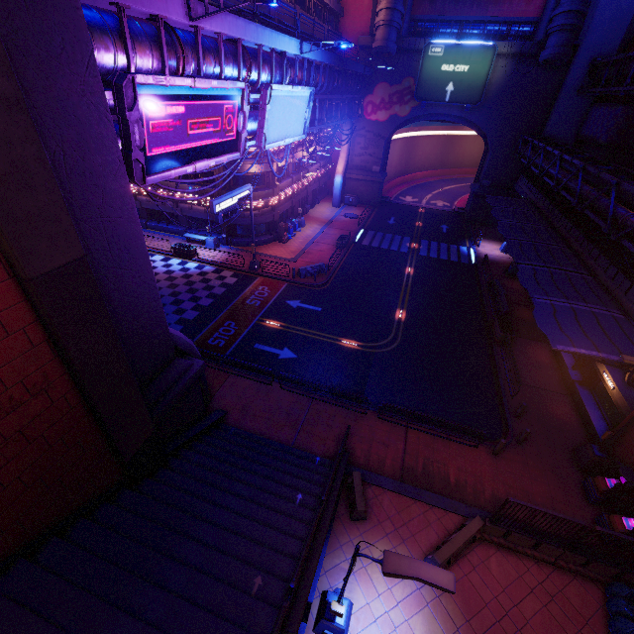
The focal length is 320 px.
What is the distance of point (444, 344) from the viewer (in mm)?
21812

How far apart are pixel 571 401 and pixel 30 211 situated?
2407 centimetres

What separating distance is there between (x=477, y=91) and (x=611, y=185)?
2711 centimetres

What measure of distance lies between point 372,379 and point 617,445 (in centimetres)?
1116

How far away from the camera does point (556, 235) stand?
78.4 ft

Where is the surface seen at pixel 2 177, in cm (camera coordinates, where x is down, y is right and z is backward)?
(-228, -515, -519)

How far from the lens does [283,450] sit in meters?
14.4

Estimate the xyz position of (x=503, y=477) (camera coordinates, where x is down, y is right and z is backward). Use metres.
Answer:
(7.17, 8.32, -14.12)

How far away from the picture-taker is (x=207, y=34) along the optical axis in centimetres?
1390

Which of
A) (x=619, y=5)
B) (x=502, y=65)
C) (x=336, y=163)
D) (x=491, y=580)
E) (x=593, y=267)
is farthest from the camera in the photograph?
(x=336, y=163)

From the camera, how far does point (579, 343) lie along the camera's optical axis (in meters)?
13.1

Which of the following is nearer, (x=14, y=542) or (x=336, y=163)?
(x=14, y=542)

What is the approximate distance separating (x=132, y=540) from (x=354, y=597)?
7260 millimetres

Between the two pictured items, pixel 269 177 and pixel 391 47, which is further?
pixel 391 47

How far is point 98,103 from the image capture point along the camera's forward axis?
7.52m

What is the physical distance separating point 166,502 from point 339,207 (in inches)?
1640

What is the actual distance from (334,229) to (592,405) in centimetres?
2883

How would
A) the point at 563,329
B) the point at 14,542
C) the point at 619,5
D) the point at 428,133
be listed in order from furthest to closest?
the point at 428,133 > the point at 619,5 > the point at 563,329 > the point at 14,542

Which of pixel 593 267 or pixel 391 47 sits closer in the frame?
pixel 593 267

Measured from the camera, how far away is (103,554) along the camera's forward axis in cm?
791

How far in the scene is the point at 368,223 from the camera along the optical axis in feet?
134

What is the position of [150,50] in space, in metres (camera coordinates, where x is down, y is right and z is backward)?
(-8.46, -5.29, -10.05)

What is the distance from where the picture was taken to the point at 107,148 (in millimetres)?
7973
